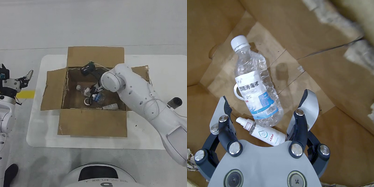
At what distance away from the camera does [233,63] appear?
0.187 metres

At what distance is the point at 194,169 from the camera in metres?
0.101

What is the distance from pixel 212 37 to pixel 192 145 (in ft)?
0.640

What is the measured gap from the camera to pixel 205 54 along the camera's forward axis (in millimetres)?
152

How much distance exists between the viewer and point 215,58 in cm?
18.1

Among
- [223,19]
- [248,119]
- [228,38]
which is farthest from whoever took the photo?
[248,119]

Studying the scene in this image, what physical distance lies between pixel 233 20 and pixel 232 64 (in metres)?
0.090

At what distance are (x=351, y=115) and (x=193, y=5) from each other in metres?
0.281

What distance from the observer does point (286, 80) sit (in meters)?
0.203

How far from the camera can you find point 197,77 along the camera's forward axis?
182 mm

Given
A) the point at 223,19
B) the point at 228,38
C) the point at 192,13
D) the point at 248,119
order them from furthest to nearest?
the point at 248,119 → the point at 228,38 → the point at 223,19 → the point at 192,13

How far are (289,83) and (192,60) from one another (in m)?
0.203

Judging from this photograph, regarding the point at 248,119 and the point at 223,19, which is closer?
the point at 223,19

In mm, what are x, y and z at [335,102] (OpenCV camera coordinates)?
(118, 20, 196)

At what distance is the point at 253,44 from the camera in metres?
0.175

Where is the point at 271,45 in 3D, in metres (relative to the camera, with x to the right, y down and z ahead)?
(-0.020, -0.104, 0.177)

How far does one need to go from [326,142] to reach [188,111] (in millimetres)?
280

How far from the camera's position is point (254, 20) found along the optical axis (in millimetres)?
159

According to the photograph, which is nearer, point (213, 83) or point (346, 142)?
point (346, 142)

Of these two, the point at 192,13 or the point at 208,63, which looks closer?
the point at 192,13

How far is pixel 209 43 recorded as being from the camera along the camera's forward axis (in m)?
0.138

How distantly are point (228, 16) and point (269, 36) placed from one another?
0.265 ft

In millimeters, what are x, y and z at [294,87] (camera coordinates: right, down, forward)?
(31, -14, 209)
